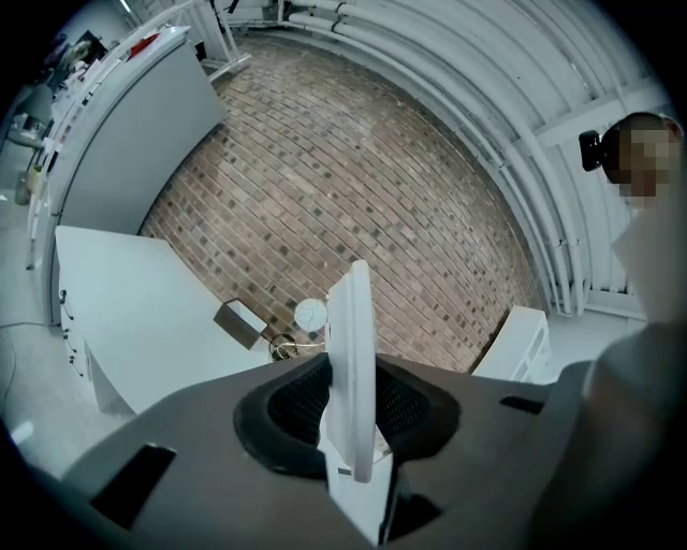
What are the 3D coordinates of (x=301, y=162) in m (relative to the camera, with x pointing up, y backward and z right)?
(0.551, -0.706, -0.213)

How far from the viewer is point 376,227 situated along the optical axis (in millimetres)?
775

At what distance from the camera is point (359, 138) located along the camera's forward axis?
73.5cm

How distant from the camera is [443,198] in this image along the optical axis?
82.4cm

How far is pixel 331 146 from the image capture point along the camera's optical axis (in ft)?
2.360

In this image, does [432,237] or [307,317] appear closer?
[307,317]

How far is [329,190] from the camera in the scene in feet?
2.409

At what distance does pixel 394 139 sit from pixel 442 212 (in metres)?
0.513

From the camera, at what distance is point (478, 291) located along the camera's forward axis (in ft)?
2.930

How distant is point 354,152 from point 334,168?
15.3 cm

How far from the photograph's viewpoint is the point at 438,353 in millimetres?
870

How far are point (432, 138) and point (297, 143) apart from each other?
2.774 feet

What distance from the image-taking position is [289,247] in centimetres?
72.4

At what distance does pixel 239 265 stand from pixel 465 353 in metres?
1.482

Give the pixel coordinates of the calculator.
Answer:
[353,366]

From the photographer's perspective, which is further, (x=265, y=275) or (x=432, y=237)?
(x=432, y=237)

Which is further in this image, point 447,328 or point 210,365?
point 447,328

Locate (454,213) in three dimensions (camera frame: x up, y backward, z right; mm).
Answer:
(362, -839, 670)
